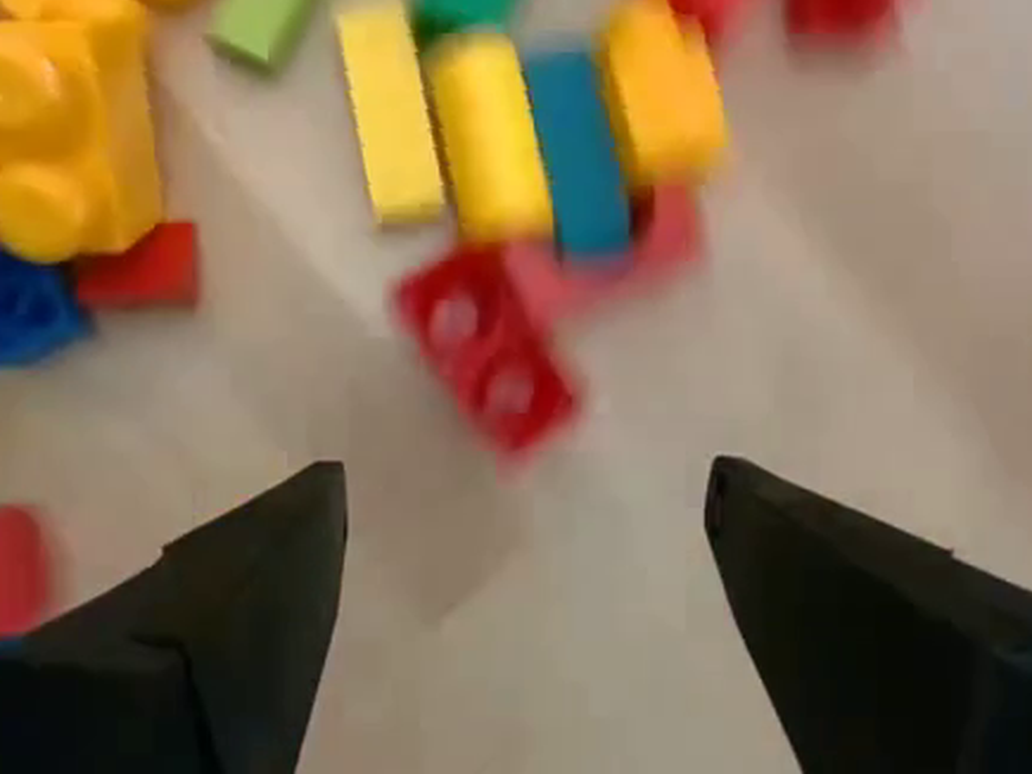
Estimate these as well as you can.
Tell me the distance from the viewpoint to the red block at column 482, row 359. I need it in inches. about 9.3 inches
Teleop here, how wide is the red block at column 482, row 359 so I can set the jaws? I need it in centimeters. about 3.6 centimeters
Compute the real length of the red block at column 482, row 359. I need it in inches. about 2.5 inches
